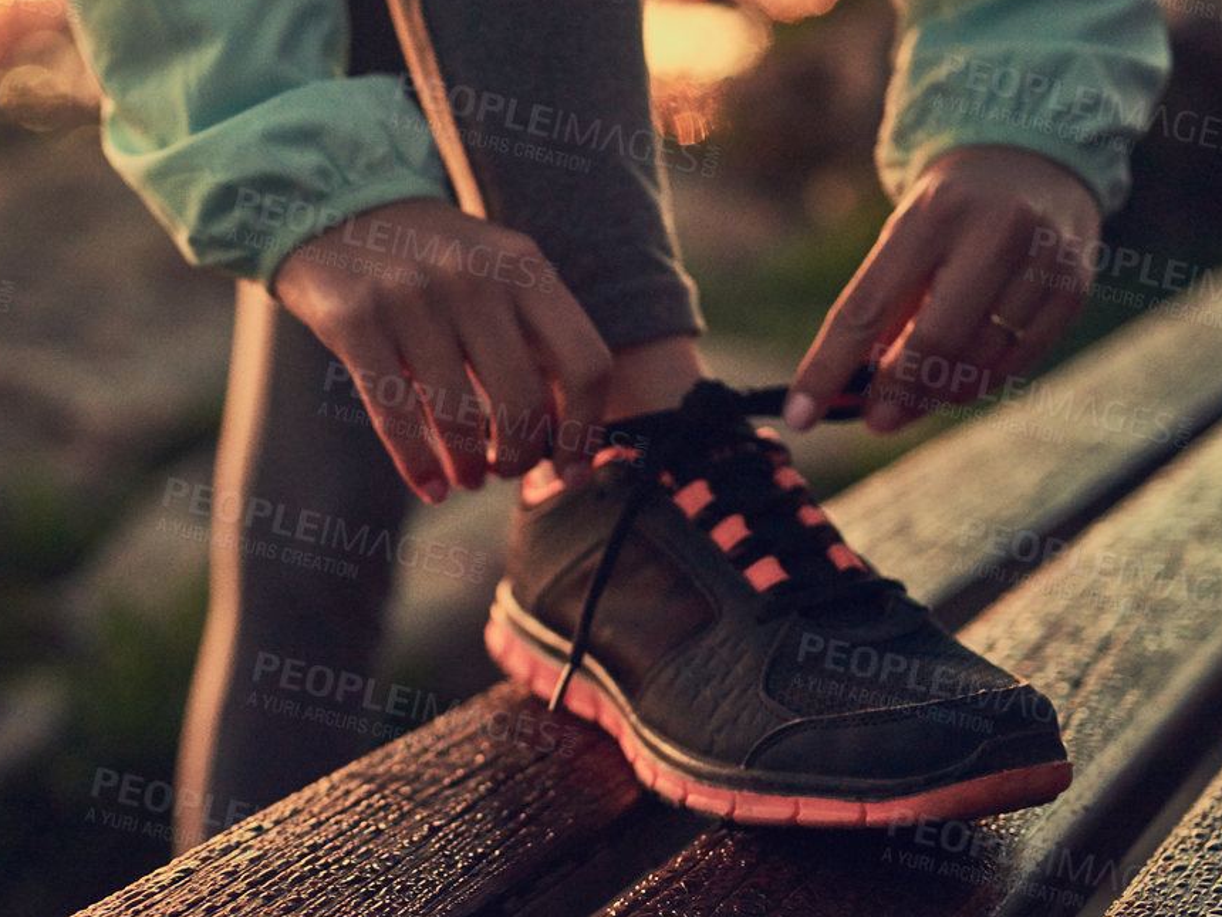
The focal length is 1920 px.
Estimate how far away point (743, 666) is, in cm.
76.8
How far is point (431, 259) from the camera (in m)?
0.721
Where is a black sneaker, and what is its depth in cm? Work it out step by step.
Pixel: (753, 636)
Endpoints: (527, 498), (1035, 803)
Span in pixels = sqrt((1035 - 527)^2 + (803 - 498)^2) = 593 px
Real span: about 24.0 cm
Distance from the camera = focal length * real span / span in pixels = 1920 * 24.0 / 593 = 77.7 cm
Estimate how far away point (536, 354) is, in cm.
74.2
